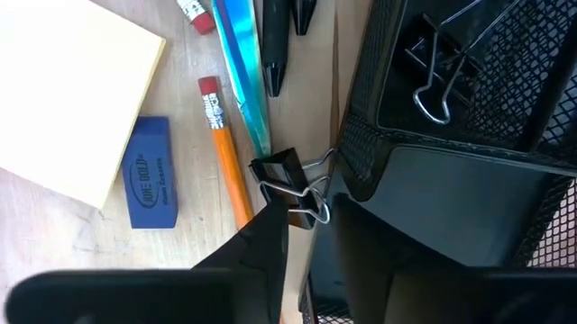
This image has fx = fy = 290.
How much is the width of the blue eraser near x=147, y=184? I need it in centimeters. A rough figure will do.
roughly 2 centimeters

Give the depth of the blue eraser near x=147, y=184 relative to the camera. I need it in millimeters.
roughly 120 millimeters

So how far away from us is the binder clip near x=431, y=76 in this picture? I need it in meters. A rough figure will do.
roughly 0.11 meters

